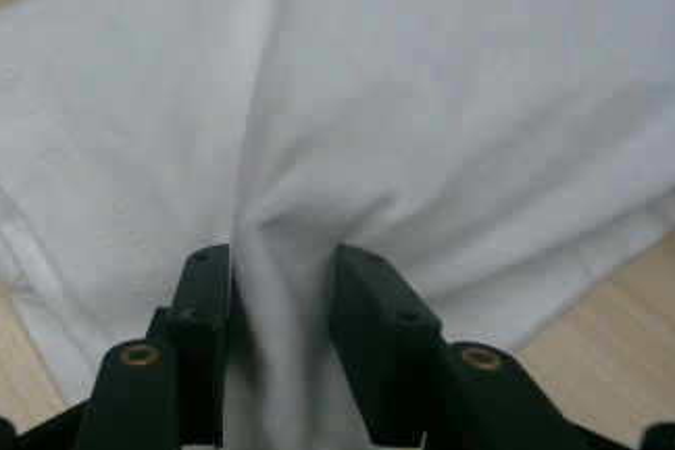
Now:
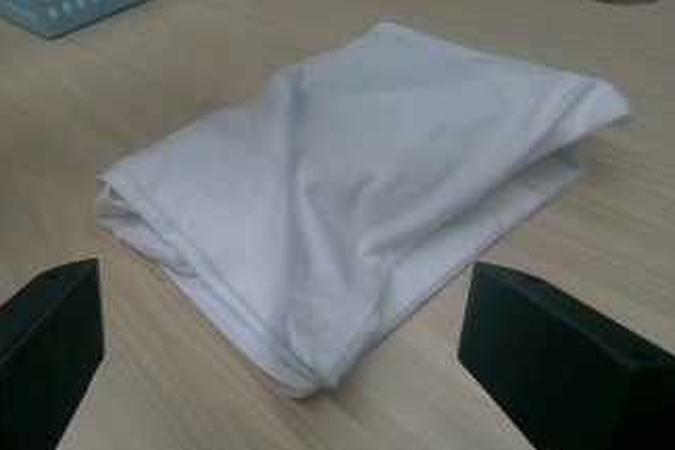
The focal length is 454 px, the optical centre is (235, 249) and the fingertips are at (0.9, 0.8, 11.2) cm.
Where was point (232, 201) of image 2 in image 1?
[133, 182]
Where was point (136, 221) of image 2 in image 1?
out of view
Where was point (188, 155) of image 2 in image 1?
[56, 58]
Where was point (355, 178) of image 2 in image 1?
[363, 193]
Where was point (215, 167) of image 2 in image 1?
[108, 97]
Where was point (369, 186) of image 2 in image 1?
[386, 213]
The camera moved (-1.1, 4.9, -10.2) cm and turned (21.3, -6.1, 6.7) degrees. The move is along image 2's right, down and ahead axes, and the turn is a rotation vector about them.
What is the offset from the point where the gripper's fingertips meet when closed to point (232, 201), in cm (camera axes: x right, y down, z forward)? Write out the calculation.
Match in image 1: (133, 182)
Lens distortion: small
Without the rotation = (133, 182) rotated by (-21.3, 6.1, -6.7) degrees = (185, 362)
Disparity in y = 362 - 201 = 161 px
Pixels from centre = 362 - 249 = 113 px
Depth = (focal length * move down - pixels from centre * move ahead) / disparity = (454 * 4.9 - 113 * (-10.2)) / 161 = (2224.6 - (-1152.6)) / 161 = 3377.2 / 161 = 21.0 cm
Right of the camera = (x - centre x) * depth / focal length = (232 - 235) * 21.0 / 454 = -0.1 cm
Down from the camera = (y - centre y) * depth / focal length = (201 - 249) * 21.0 / 454 = -2.2 cm
From the fingertips = (right, down, depth) - fingertips = (-0.1, -2.2, 21.0) - (0.9, 0.8, 11.2) = (-1.0, -3.0, 9.8) cm
Between the fingers? no
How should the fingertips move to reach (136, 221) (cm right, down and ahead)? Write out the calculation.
Match in image 1: out of view, so can't triangulate
Depth by eye ~ 22.4 cm
Right of the camera = (x - centre x) * depth / focal length = (136 - 235) * 22.4 / 454 = -4.9 cm
Down from the camera = (y - centre y) * depth / focal length = (221 - 249) * 22.4 / 454 = -1.4 cm
From the fingertips = (right, down, depth) - fingertips = (-4.9, -1.4, 22.4) - (0.9, 0.8, 11.2) = (-5.8, -2.2, 11.2) cm
Between the fingers? no
